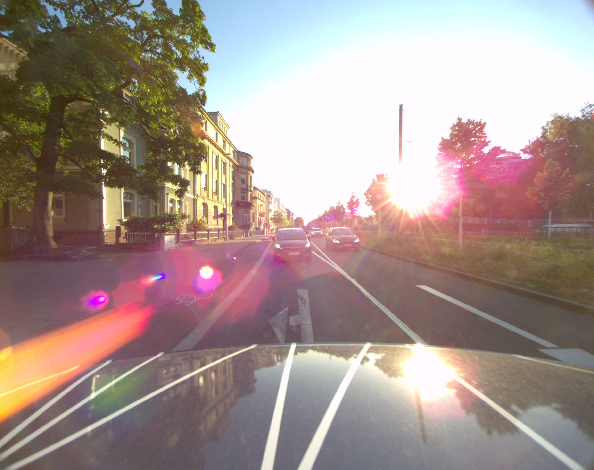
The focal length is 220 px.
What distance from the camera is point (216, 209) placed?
3284 centimetres

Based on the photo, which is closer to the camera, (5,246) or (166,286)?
(166,286)

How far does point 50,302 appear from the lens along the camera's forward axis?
15.8 feet

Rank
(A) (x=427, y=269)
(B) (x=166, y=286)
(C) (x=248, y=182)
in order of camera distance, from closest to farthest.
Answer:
(B) (x=166, y=286)
(A) (x=427, y=269)
(C) (x=248, y=182)

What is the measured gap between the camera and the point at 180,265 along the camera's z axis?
992 centimetres

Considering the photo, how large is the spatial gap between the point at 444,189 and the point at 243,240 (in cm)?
2179

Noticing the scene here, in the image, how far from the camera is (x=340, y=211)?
38271 mm

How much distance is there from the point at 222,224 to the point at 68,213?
2106cm

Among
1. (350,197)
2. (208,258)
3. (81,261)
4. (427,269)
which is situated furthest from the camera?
(350,197)

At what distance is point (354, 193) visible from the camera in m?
29.0

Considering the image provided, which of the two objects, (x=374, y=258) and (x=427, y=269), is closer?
(x=427, y=269)

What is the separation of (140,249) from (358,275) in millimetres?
13035

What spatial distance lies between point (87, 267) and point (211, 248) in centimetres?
863

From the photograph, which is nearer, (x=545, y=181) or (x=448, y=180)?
(x=448, y=180)

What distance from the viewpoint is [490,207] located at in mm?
55622

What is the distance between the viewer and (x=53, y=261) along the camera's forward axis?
8.73 m

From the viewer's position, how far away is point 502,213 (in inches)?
2656

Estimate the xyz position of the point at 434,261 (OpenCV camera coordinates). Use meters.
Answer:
(5.69, 1.09, 9.27)

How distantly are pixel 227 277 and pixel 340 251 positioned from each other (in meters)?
9.10

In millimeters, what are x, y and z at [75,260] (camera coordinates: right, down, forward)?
(-9039, 1048, 8893)

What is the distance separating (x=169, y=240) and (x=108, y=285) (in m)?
8.54

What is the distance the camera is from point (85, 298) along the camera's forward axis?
5.21 meters

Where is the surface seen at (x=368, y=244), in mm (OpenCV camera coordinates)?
(5787, 731, 18080)
